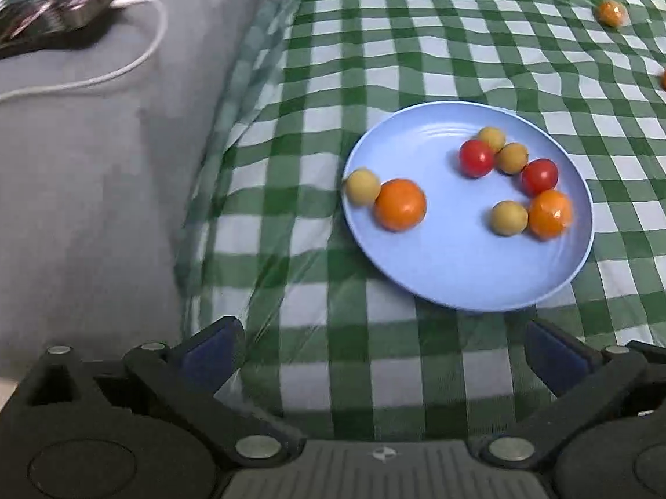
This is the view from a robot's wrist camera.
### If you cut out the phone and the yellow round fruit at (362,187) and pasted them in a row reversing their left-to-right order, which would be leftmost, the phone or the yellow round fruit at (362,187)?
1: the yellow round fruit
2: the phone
1

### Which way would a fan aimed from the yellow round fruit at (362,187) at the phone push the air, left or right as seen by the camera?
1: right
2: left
2

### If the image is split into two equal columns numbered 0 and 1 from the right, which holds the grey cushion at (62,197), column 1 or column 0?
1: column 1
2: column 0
1

